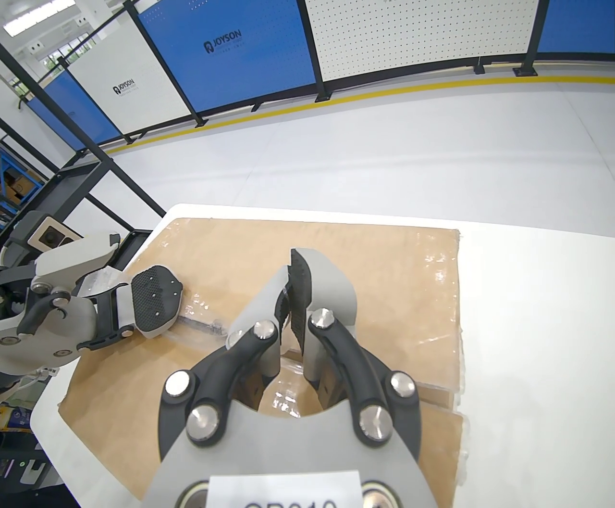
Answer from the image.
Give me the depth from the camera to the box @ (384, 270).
~170 millimetres
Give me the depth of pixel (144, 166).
~2197 millimetres
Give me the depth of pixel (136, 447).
~155 millimetres
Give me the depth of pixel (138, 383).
~182 millimetres
